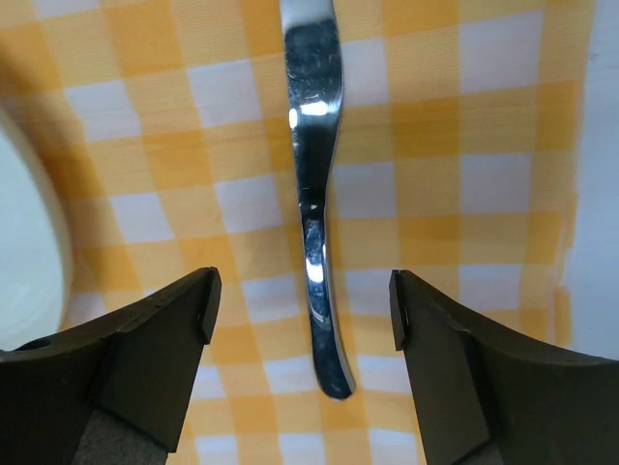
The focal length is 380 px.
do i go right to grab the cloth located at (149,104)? no
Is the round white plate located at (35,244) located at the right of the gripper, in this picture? no
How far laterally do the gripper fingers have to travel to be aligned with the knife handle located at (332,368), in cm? right: 1.3
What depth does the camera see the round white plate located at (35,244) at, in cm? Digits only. 18.6
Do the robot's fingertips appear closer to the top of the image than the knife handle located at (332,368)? yes
